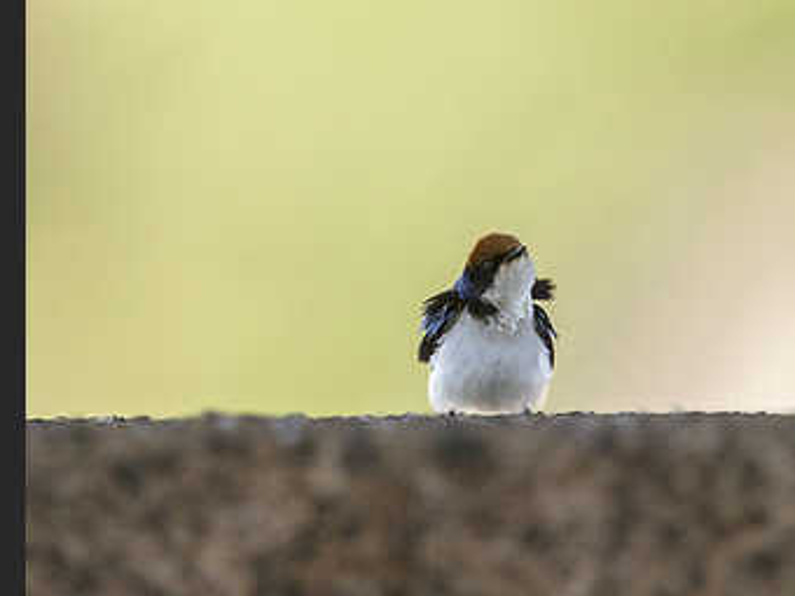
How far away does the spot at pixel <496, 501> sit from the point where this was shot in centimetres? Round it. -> 50 centimeters
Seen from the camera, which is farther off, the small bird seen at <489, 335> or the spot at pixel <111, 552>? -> The small bird seen at <489, 335>
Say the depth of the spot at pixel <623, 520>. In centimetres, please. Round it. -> 51 centimeters
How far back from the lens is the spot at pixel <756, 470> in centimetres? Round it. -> 51 centimeters
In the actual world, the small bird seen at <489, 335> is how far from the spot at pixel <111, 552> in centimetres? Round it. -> 32 centimeters
